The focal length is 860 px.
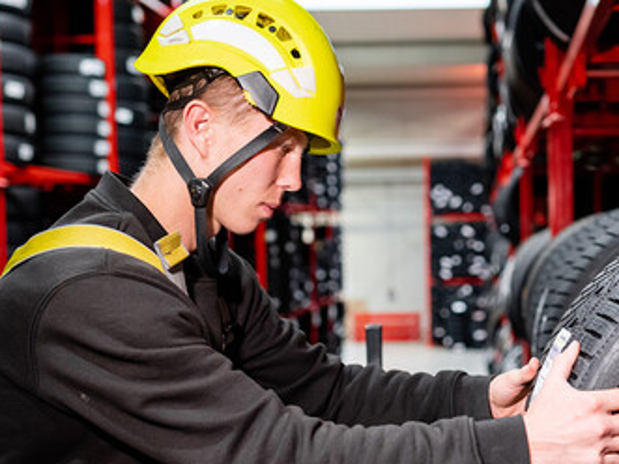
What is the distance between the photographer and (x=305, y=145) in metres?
1.89

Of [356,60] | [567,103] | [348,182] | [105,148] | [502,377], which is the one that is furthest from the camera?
[348,182]

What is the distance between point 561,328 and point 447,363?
15.2 metres

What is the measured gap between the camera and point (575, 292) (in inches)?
78.0

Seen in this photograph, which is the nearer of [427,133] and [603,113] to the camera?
[603,113]

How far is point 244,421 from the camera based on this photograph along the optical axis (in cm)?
137

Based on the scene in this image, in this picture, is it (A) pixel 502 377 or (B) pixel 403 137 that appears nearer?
(A) pixel 502 377

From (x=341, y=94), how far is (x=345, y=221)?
20.0 metres

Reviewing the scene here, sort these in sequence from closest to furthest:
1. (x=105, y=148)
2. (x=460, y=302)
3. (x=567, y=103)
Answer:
(x=567, y=103) < (x=105, y=148) < (x=460, y=302)

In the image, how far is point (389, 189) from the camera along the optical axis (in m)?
21.5

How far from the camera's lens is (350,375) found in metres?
2.09

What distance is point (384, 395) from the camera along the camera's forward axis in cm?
202

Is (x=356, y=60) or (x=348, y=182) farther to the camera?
(x=348, y=182)

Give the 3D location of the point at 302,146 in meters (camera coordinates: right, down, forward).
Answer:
(-0.01, -0.18, 1.85)

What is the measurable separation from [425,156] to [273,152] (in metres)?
18.4

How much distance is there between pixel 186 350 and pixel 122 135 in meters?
5.38

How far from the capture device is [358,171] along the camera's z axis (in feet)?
70.7

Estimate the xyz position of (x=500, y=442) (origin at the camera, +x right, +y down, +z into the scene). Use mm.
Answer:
(291, 322, 1266)

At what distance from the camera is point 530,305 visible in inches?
116

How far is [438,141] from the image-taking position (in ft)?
63.0

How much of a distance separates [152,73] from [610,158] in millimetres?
5085

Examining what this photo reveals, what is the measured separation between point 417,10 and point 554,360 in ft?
39.6

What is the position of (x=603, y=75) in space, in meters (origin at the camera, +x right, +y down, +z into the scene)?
(1.21, -0.65, 3.44)
